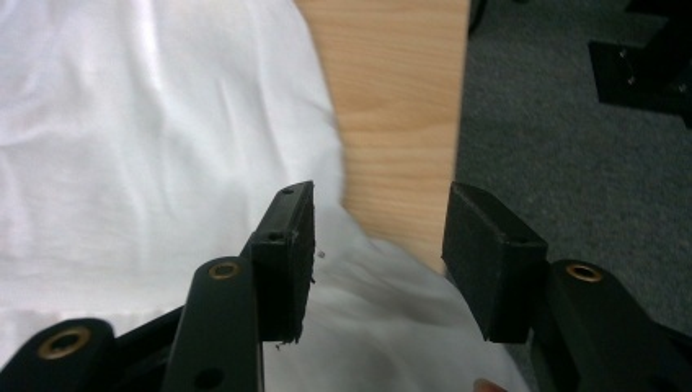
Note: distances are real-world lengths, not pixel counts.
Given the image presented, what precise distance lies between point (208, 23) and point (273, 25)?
4.7 cm

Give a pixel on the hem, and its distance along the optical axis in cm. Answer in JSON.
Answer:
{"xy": [392, 311], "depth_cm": 14.4}

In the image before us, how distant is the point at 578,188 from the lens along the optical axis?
0.943m

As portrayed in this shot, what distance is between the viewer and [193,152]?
187mm

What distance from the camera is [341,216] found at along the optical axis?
0.541 ft

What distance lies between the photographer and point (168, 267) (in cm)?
15.9

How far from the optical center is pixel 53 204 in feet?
0.566

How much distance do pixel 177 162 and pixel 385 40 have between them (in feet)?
0.500

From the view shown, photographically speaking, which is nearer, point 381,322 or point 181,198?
point 381,322

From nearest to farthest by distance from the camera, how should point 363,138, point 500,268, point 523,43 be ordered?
point 500,268 < point 363,138 < point 523,43

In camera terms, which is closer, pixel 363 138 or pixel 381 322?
pixel 381 322

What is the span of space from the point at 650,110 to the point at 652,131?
0.315 feet

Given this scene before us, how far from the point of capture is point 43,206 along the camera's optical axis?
0.172 metres

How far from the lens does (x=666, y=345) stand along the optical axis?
50 millimetres

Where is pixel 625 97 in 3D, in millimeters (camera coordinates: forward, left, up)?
(1121, -893, 313)

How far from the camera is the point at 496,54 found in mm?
1258

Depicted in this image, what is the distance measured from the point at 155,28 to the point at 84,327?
252mm

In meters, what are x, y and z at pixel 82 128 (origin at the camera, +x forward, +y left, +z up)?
(0.197, 0.147, 0.038)
